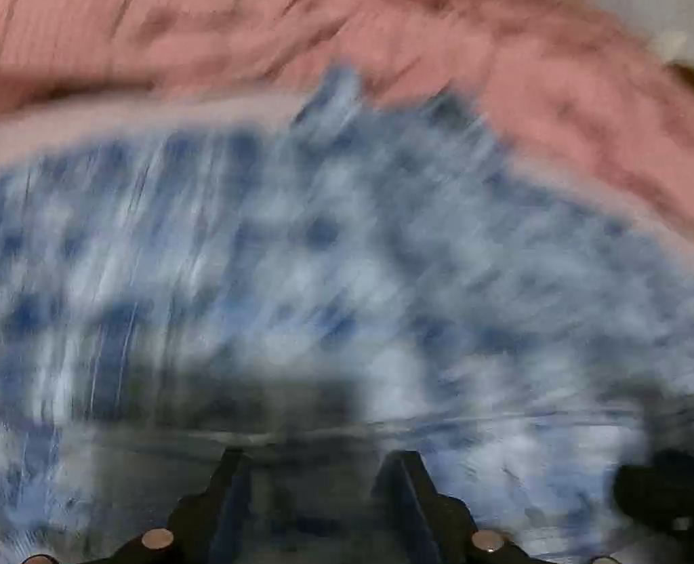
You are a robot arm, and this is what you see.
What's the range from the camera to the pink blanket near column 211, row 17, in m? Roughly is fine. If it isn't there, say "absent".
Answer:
0.36
